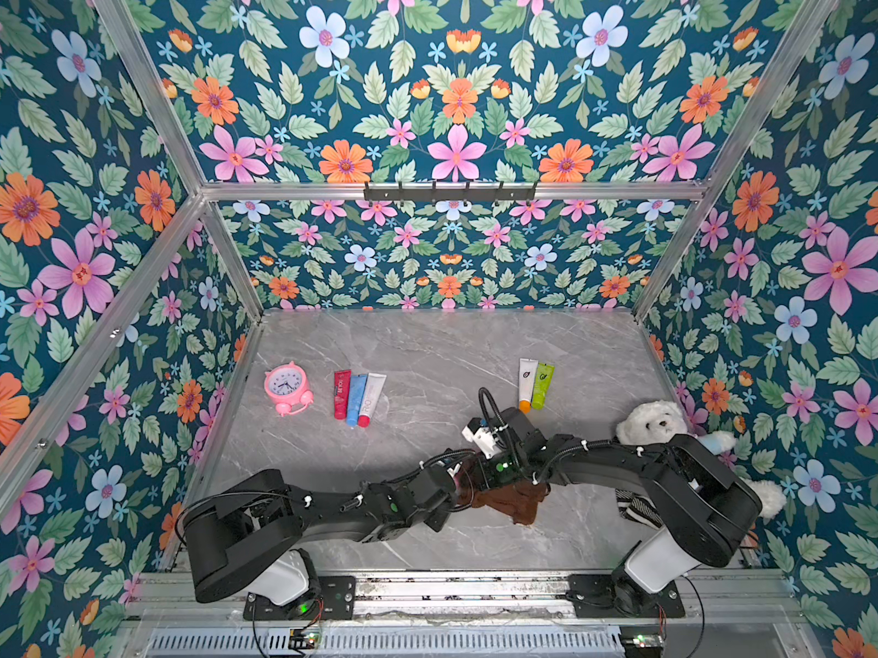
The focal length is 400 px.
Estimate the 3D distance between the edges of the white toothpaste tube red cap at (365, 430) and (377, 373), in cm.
15.7
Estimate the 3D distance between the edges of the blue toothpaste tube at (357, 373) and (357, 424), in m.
0.147
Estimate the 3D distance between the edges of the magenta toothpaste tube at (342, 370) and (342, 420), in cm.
14.3
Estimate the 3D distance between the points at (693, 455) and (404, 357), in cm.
75.0
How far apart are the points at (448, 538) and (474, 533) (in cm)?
5.6
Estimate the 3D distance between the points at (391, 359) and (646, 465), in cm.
72.6
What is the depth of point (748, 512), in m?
0.470
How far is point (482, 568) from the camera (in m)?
0.799
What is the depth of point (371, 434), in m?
0.977
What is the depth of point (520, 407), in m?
0.994
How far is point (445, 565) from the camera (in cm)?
79.5
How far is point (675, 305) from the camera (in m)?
1.101
